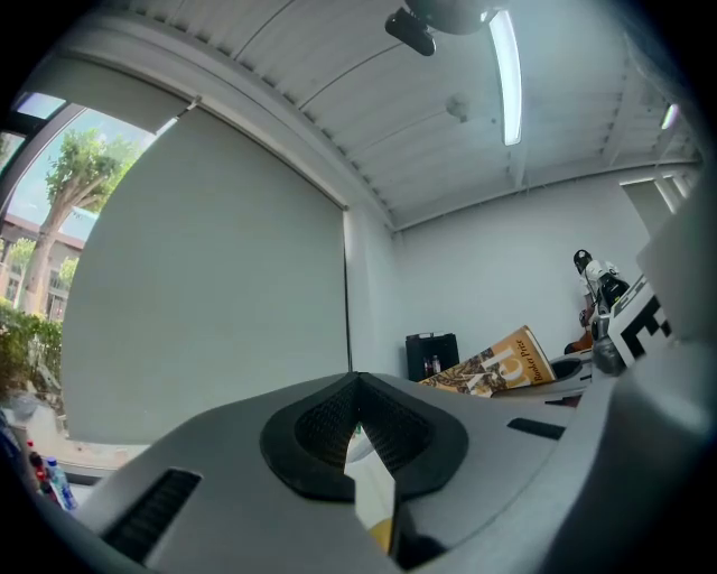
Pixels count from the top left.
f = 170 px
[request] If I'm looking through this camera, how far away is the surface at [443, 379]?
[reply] 6 inches.
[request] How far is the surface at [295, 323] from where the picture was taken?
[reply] 41 inches.
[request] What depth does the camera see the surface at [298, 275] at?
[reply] 46 inches.
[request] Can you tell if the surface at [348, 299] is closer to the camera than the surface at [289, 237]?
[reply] Nope.
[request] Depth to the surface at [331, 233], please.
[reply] 63 inches.
